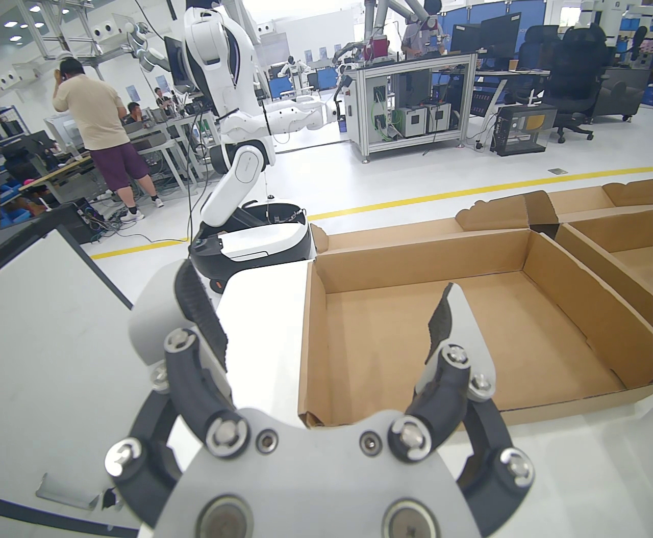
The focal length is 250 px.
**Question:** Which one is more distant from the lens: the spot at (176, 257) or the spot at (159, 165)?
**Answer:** spot at (159, 165)

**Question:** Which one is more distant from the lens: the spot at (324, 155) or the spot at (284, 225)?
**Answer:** spot at (324, 155)

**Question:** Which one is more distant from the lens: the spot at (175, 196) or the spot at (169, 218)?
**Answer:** spot at (175, 196)

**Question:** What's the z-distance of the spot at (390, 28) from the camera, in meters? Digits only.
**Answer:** 2.82

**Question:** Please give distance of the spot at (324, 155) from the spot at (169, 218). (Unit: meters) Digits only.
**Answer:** 2.08

